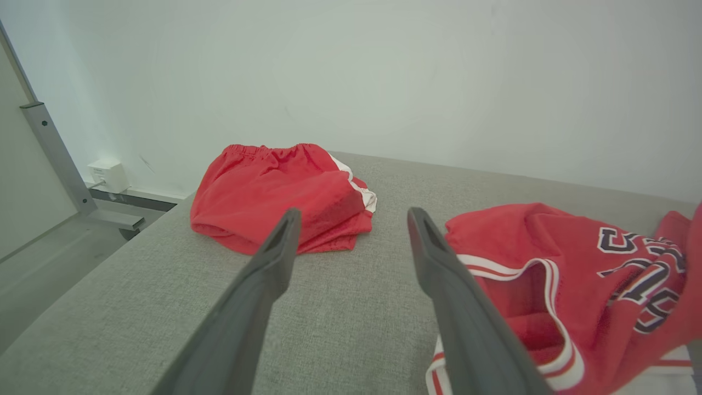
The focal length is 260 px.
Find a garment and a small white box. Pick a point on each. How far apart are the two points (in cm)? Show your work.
Garment: at (261, 180), depth: about 30.6 cm
Small white box: at (106, 169), depth: about 74.9 cm
Difference in the image plane: about 63.1 cm
Depth difference = 74.9 - 30.6 = 44.3 cm
Distance = sqrt(difference in the image plane^2 + depth difference^2) = sqrt(63.1^2 + 44.3^2) = 77.1 cm
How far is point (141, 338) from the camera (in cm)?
18.8
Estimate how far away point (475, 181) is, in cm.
39.0
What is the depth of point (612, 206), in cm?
35.3
